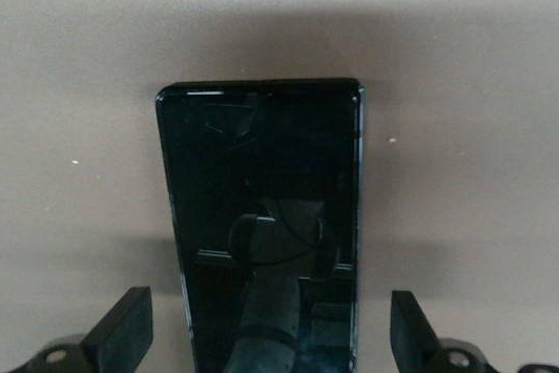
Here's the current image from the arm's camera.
fingertip distance (the phone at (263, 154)): 6.3 centimetres.
